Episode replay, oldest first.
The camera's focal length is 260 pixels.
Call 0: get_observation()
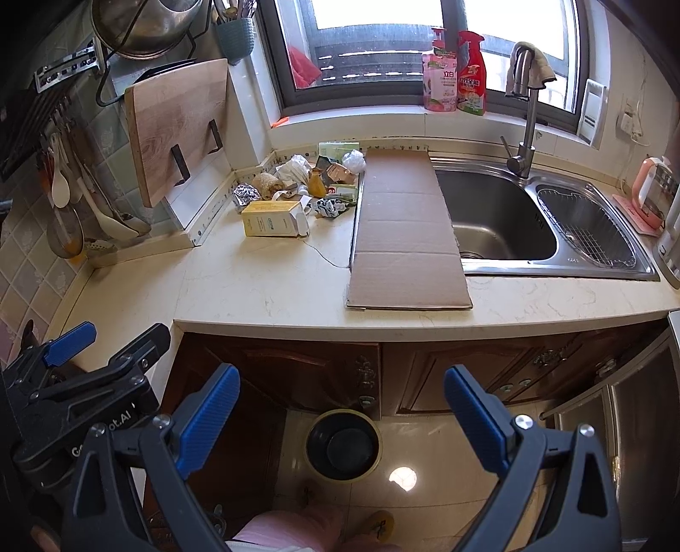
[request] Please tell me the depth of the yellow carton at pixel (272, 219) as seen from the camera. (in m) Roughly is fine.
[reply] 0.43
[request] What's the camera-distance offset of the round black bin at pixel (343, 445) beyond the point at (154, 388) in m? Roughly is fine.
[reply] 0.55
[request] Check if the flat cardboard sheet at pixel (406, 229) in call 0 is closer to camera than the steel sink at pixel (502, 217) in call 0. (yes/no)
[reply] Yes.
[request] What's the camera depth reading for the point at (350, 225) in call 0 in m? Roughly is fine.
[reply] 0.45
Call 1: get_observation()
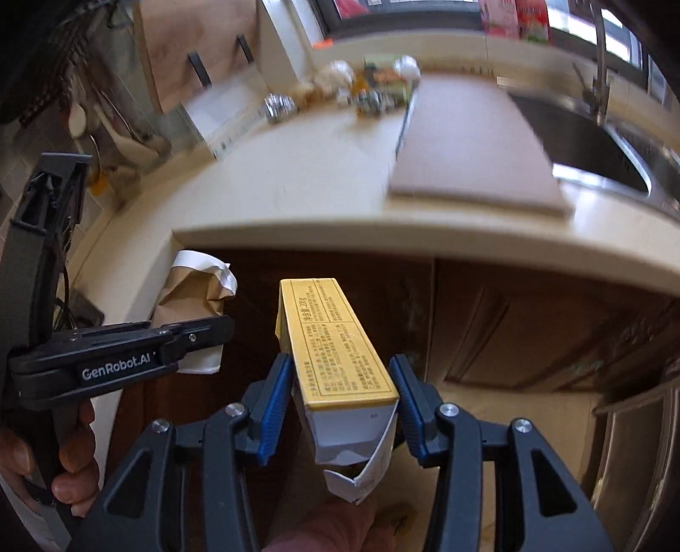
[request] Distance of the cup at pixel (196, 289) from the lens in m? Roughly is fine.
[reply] 0.16
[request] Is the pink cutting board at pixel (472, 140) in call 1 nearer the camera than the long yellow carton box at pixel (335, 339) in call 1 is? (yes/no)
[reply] No.
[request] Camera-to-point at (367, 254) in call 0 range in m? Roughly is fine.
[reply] 0.39
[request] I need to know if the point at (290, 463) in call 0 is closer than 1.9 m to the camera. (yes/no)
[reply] Yes.
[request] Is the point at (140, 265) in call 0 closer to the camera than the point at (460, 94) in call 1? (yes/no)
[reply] No.
